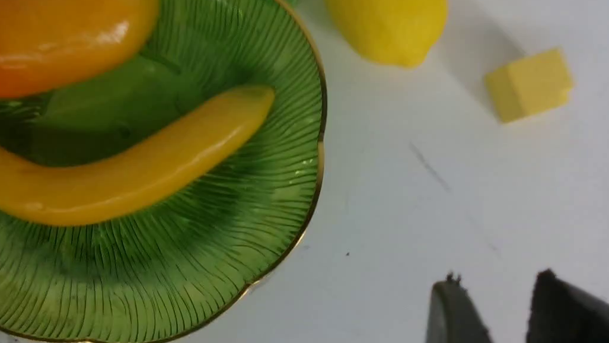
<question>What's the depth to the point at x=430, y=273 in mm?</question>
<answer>Approx. 322 millimetres.</answer>
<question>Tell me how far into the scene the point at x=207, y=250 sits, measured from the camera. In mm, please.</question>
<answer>Approx. 293 millimetres.</answer>
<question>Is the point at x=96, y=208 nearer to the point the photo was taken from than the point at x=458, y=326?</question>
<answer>No.</answer>
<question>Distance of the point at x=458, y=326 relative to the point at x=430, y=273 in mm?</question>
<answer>Approx. 241 millimetres.</answer>
